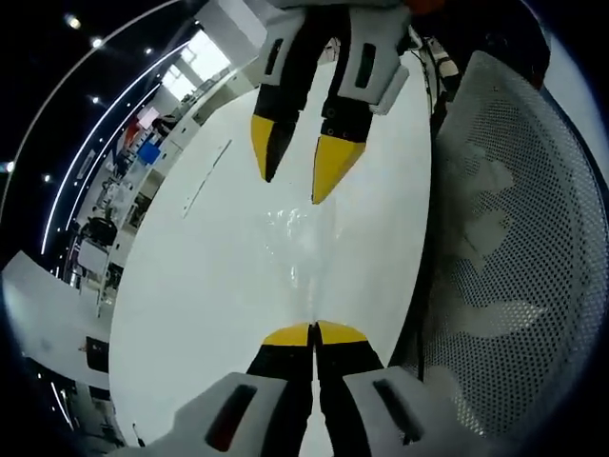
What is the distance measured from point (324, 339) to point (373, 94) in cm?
12.7

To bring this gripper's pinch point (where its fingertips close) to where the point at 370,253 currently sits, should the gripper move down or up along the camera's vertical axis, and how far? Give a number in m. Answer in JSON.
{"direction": "up", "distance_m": 0.022}

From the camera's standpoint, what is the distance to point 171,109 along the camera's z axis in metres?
3.726

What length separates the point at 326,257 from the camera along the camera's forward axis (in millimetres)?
260

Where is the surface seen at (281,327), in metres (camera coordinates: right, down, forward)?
(-0.037, 0.127, 0.241)

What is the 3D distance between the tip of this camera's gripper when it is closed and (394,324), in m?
0.122

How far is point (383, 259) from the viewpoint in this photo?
0.731 ft

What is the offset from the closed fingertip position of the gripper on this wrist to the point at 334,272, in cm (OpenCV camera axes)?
(3.3, 0.2, 12.0)

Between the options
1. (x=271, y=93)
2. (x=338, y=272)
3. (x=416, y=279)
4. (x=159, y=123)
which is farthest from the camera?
(x=159, y=123)

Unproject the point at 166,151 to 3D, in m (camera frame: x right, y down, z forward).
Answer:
(-1.642, -0.892, 1.747)

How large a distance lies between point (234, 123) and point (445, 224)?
78.7 cm

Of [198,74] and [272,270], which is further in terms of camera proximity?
[198,74]

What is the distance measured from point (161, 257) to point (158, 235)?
136 millimetres

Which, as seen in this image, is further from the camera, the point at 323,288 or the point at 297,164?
the point at 297,164

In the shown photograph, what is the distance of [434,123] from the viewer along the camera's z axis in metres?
0.268

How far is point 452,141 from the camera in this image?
212mm

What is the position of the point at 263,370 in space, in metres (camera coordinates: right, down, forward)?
(-0.018, 0.054, 0.062)

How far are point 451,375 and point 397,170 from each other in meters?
0.265

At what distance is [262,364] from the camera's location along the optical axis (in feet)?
0.218

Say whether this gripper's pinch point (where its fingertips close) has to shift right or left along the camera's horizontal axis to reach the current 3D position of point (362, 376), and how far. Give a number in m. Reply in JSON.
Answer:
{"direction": "right", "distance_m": 0.021}

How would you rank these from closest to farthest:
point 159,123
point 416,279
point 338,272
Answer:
point 416,279 → point 338,272 → point 159,123

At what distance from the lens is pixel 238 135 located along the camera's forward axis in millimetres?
590

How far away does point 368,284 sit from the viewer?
21.8 cm

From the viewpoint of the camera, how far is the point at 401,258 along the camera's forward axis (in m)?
0.213

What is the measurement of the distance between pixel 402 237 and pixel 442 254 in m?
0.053

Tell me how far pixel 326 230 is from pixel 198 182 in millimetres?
511
